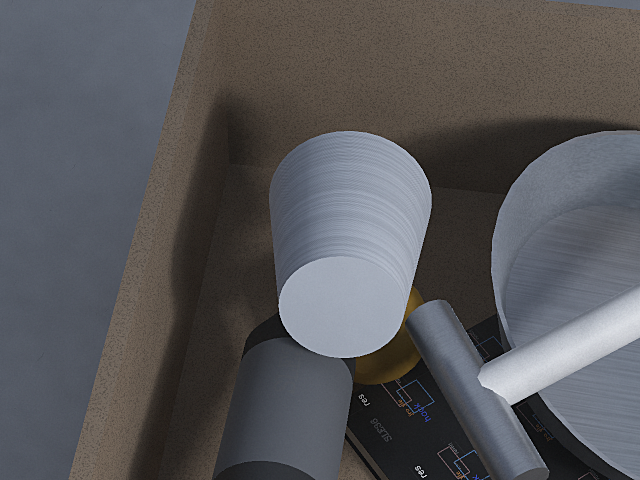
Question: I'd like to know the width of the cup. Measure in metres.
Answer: Roughly 0.08 metres.

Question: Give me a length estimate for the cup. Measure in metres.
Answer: Roughly 0.12 metres.

